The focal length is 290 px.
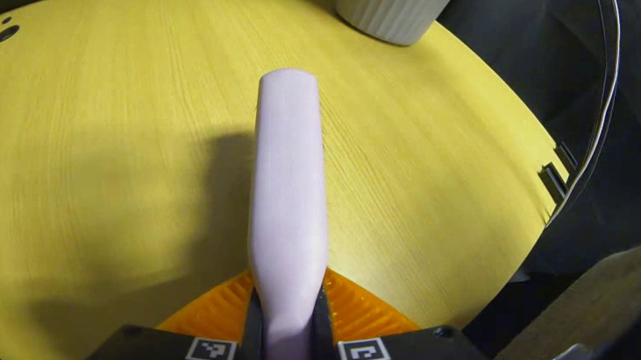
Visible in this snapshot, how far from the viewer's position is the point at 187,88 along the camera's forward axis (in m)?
0.235

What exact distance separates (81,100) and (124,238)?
16.2 cm

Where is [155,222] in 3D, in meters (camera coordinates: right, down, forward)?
(-0.116, 0.039, 0.175)

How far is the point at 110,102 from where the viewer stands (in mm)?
197

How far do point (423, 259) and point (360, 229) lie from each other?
73mm

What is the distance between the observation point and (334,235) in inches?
8.75

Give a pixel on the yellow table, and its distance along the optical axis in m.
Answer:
[74, 130], 0.173 m

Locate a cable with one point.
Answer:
(614, 45)

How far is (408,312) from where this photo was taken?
0.210 metres

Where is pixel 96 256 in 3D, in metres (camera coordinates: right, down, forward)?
(-0.154, 0.069, 0.145)

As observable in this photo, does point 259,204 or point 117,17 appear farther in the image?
point 117,17

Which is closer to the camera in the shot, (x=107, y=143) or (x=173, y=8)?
(x=107, y=143)

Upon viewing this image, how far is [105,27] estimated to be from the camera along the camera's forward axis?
0.755 ft

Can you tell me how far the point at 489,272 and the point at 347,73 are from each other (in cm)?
32.2

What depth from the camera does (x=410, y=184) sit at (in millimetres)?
275

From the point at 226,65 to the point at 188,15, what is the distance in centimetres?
13.6

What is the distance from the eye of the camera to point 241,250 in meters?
0.189

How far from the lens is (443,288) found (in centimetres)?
23.1

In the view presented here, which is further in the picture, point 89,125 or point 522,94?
point 522,94
